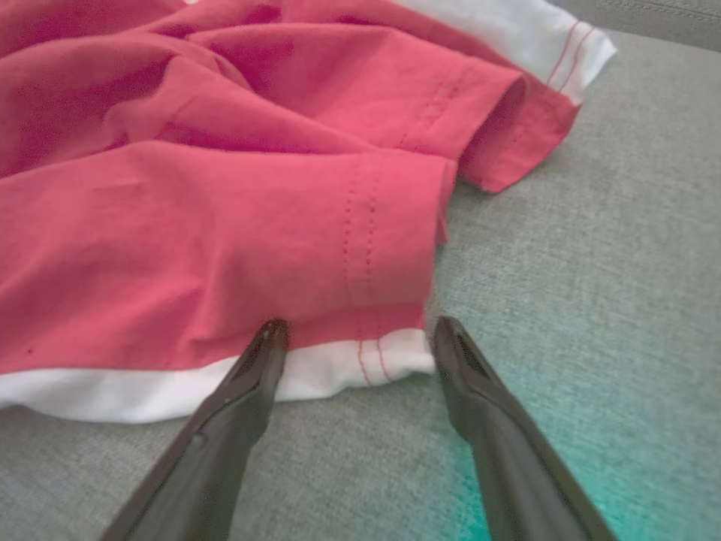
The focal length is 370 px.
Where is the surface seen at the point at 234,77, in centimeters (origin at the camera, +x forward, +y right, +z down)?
(12.6, -4.2, -6.4)

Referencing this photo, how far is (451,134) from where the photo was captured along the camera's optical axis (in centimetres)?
10.8

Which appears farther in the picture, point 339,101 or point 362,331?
point 339,101

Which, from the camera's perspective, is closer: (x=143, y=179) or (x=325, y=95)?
(x=143, y=179)

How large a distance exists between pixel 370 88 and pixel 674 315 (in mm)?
114

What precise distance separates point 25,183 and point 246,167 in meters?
0.075

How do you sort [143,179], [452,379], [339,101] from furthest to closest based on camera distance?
[339,101]
[143,179]
[452,379]

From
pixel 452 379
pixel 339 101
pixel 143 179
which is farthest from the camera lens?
pixel 339 101

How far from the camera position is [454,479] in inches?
3.26

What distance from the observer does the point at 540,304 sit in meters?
0.106

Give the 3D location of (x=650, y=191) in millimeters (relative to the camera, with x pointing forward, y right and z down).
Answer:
(129, 100, -27)

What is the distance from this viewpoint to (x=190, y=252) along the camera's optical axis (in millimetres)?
103

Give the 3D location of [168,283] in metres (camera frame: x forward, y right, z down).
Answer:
(0.101, -0.053, 0.004)

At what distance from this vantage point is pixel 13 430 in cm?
9.8

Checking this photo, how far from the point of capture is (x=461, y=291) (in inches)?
4.33

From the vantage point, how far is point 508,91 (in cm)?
11.1

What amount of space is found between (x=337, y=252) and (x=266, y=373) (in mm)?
33

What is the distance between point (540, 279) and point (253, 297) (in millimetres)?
83

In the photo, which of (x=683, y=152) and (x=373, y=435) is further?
(x=683, y=152)

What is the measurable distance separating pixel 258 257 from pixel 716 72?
0.242 m

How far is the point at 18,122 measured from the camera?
0.119 meters

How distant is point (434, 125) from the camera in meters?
0.110

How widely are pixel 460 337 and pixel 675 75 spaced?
0.614ft
